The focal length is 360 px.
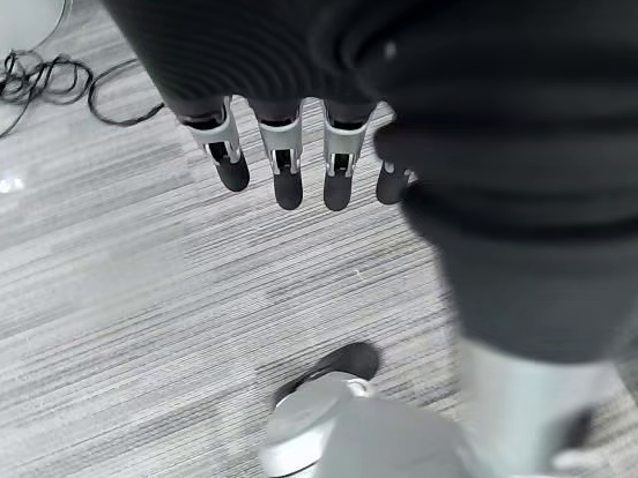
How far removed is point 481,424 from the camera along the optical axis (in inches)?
6.80

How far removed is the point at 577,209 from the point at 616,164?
0.015 meters

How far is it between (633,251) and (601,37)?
0.062 meters

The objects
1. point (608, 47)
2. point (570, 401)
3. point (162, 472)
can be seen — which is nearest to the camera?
point (608, 47)

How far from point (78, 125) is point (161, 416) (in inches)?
23.38

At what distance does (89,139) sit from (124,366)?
0.456 metres

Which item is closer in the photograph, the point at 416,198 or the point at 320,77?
the point at 320,77

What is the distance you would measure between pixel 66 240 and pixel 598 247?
0.775m

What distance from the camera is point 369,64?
0.073 m

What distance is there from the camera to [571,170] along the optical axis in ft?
0.287

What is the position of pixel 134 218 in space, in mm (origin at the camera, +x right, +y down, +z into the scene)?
(-336, -36, 667)

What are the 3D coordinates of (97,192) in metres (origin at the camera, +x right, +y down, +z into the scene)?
(-0.416, -0.087, 0.691)

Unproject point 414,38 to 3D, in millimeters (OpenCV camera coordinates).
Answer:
(17, -35, 66)

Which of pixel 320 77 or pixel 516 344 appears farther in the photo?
pixel 516 344

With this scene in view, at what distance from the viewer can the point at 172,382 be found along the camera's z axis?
565 mm

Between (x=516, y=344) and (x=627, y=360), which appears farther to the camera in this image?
(x=627, y=360)

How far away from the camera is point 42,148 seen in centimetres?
73.6

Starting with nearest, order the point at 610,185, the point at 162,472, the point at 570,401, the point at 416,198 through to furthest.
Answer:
the point at 610,185
the point at 416,198
the point at 570,401
the point at 162,472

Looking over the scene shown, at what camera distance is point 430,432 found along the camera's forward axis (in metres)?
0.283

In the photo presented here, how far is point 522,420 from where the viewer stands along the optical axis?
0.155 m

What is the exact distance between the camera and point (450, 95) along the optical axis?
0.072 meters

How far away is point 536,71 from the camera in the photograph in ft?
0.229

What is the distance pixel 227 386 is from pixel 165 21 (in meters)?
0.581
